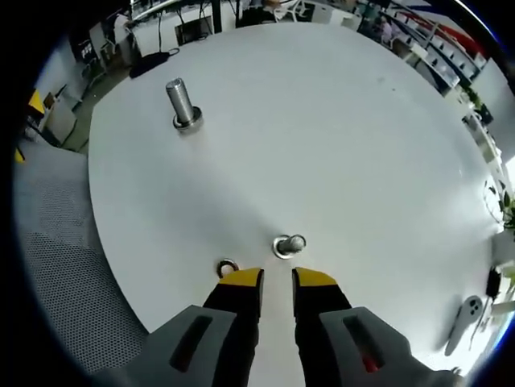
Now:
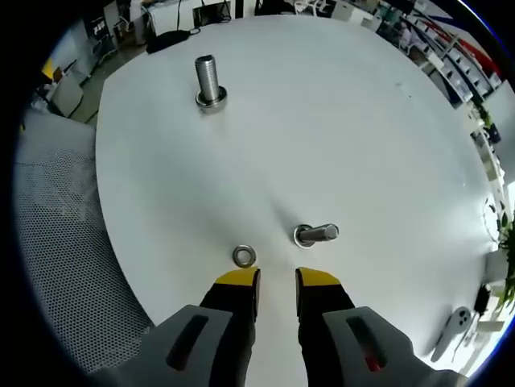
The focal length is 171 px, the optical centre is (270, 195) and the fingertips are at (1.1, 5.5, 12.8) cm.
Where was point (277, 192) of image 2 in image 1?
[255, 204]
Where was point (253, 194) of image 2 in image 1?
[233, 209]
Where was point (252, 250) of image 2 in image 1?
[235, 264]
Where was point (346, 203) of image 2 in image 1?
[329, 207]
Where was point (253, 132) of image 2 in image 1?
[229, 148]
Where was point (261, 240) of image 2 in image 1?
[243, 253]
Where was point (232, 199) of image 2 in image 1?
[213, 215]
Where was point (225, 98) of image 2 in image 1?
[201, 118]
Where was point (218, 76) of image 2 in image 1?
[189, 98]
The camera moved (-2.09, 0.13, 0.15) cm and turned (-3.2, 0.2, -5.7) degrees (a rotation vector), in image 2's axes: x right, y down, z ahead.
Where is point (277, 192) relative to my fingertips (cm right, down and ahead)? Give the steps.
In image 1: (255, 204)
Lens distortion: small
Corrected for the turn = (255, 204) rotated by (3.2, -0.2, 5.7) degrees = (254, 193)
Shift in x = 254 - 277 = -23 px
Pixels from centre = 254 - 270 = -16 px
Depth = (focal length * move right - pixels from centre * move ahead) / shift = (171 * (-2.09) - (-16) * 0.15) / (-23) = (-357.39 - (-2.4)) / (-23) = -354.99 / (-23) = 15.4 cm
Right of the camera = (x - centre x) * depth / focal length = (277 - 270) * 15.4 / 171 = 0.6 cm
Down from the camera = (y - centre y) * depth / focal length = (192 - 195) * 15.4 / 171 = -0.3 cm
From the fingertips = (right, down, depth) - fingertips = (0.6, -0.3, 15.4) - (1.1, 5.5, 12.8) = (-0.5, -5.8, 2.6) cm
Is that point where the fingertips would close? no
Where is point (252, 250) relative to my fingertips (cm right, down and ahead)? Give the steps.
In image 1: (235, 264)
Lens distortion: too large to triangulate
Estimated depth ~ 13.8 cm
Right of the camera ~ -1.6 cm
Down from the camera ~ 4.6 cm
From the fingertips = (right, down, depth) - fingertips = (-1.6, 4.6, 13.8) - (1.1, 5.5, 12.8) = (-2.7, -0.9, 1.0) cm
Is that point where the fingertips would close? maybe
